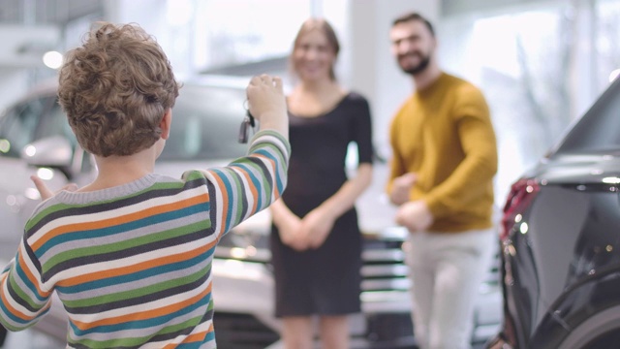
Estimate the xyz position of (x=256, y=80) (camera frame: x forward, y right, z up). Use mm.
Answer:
(1951, -101, 176)

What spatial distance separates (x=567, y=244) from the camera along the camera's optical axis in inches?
95.7

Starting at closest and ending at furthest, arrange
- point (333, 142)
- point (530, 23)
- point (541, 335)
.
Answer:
point (541, 335) < point (333, 142) < point (530, 23)

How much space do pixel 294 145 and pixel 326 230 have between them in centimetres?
32

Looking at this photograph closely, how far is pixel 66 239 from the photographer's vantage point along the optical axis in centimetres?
172

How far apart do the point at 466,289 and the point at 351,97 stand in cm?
81

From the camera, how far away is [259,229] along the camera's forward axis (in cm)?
449

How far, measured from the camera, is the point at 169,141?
5.17 metres

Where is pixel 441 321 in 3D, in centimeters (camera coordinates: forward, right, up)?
(373, 47, -53)

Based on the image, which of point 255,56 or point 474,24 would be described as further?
point 255,56

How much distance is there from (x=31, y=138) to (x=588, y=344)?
443cm

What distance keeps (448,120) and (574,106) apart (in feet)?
16.6

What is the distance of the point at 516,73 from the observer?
927 centimetres

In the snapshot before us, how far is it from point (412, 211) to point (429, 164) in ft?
0.83

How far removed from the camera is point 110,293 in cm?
170

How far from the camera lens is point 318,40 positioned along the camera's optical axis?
12.4ft

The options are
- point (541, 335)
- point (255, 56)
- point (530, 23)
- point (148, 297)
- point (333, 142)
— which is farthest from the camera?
point (255, 56)

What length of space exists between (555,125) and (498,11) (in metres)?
1.19

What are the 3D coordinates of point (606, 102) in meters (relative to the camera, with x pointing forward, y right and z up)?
(2.62, 0.75, 0.18)

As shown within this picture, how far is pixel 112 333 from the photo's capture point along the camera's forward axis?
1.70m

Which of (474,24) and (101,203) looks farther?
(474,24)

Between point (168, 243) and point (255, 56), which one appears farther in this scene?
point (255, 56)

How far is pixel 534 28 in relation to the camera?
8938mm
